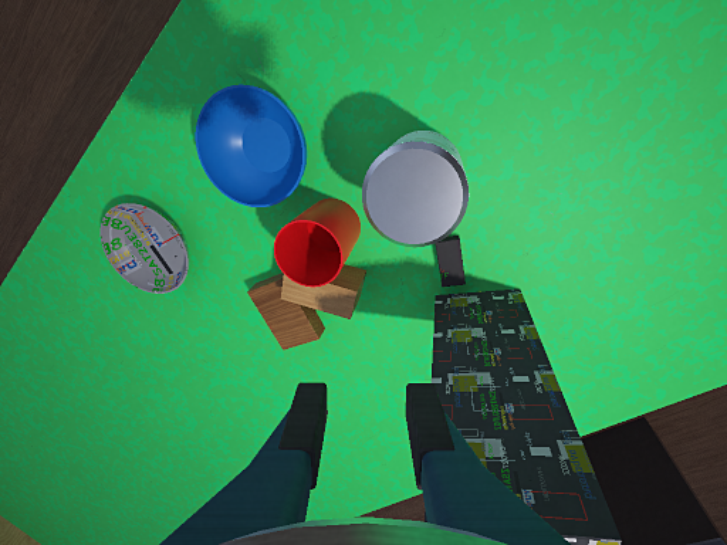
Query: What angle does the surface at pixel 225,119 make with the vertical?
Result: around 43 deg
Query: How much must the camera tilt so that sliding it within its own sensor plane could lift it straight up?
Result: around 63 deg
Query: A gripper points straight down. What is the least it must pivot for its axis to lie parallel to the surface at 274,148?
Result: around 90 deg
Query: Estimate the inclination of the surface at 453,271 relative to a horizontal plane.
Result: around 0 deg
